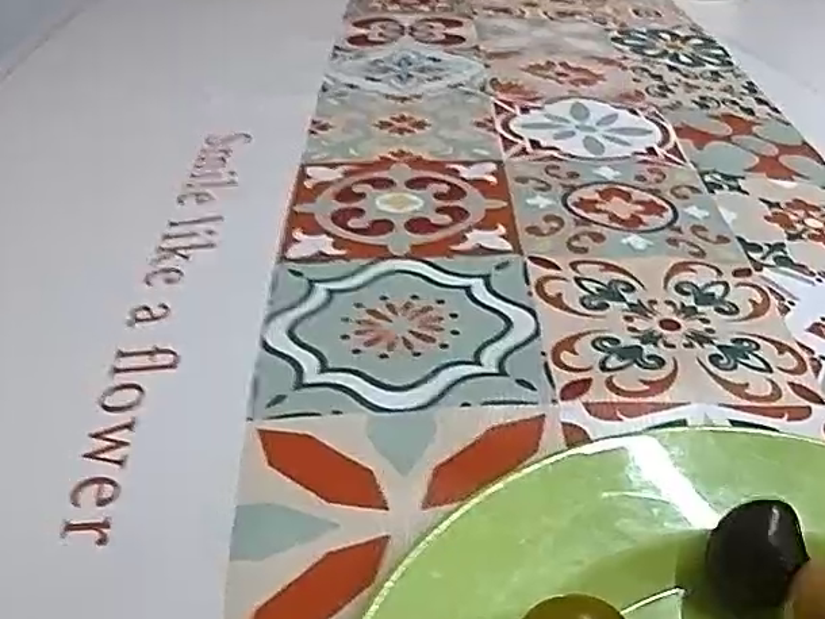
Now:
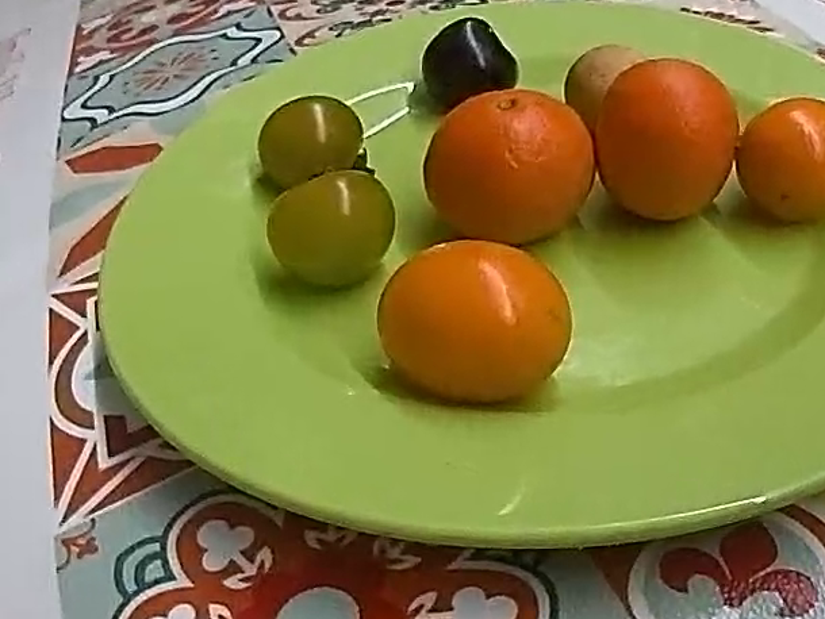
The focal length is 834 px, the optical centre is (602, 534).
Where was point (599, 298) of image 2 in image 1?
out of view
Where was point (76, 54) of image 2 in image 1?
[293, 222]
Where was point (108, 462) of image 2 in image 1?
out of view
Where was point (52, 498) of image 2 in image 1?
out of view
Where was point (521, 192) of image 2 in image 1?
out of view
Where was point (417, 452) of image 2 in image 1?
out of view
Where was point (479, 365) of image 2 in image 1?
out of view
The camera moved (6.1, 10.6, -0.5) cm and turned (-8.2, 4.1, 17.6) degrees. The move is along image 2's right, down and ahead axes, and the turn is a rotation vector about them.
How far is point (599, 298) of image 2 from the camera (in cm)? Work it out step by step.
Match in image 1: out of view, so can't triangulate
Depth ≈ 18.0 cm
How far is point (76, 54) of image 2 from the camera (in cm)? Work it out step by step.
Match in image 1: (293, 222)
Lens distortion: too large to triangulate
Depth ≈ 29.3 cm
